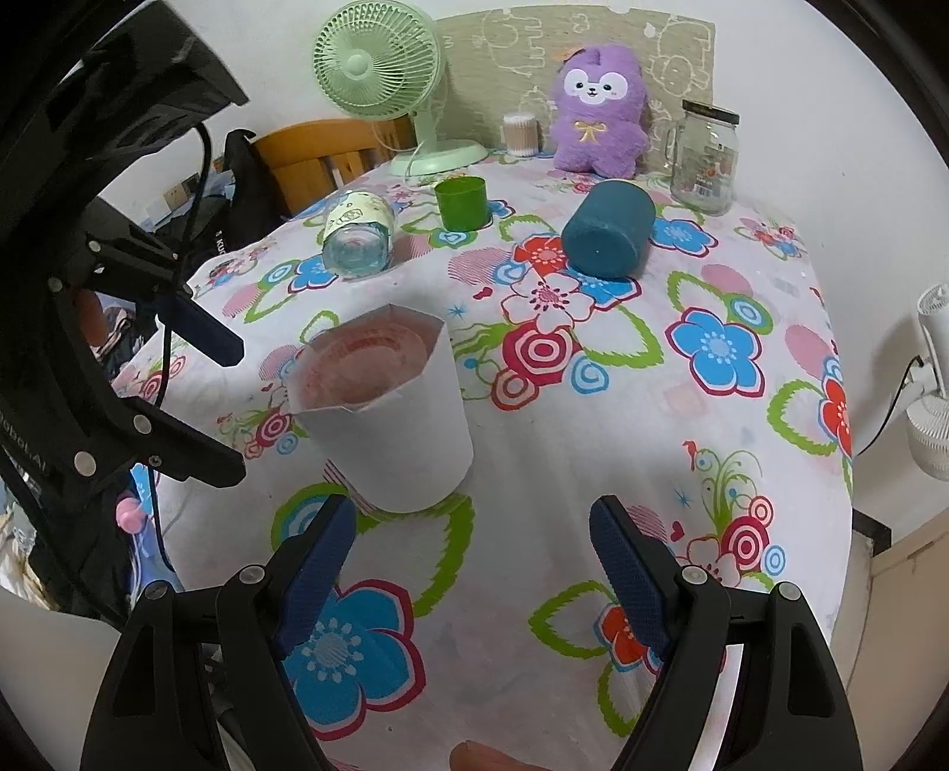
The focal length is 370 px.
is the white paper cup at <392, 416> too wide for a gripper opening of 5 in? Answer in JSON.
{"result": false}
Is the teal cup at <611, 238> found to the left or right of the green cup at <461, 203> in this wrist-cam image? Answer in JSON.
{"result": "right"}
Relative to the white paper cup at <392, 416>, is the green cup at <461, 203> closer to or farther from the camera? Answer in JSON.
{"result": "farther"}
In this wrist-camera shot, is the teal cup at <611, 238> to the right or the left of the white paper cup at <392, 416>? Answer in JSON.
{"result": "right"}
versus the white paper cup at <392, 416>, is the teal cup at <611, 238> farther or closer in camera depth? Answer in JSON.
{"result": "farther"}
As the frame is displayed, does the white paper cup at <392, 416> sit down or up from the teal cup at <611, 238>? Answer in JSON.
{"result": "down"}
